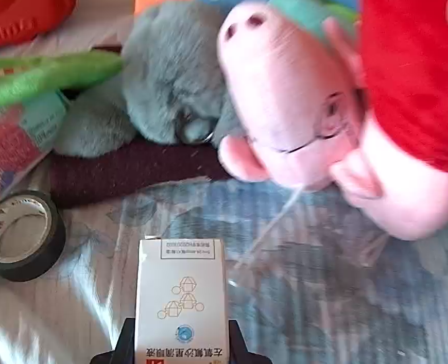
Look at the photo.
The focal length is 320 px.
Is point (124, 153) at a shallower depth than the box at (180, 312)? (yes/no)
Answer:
No
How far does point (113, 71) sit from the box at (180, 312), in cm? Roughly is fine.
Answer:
15 cm
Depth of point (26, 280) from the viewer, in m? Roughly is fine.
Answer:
0.12 m
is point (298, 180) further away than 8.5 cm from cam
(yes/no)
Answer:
Yes
